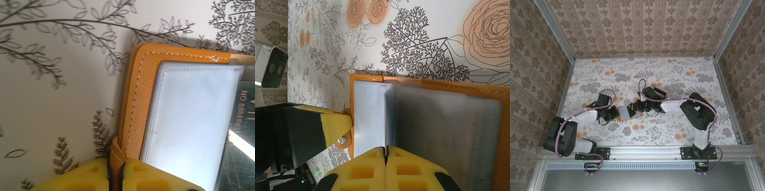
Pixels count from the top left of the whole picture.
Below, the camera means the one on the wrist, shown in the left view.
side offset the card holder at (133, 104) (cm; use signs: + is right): +0.7
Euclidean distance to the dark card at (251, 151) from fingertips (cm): 8.3
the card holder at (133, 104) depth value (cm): 8.5
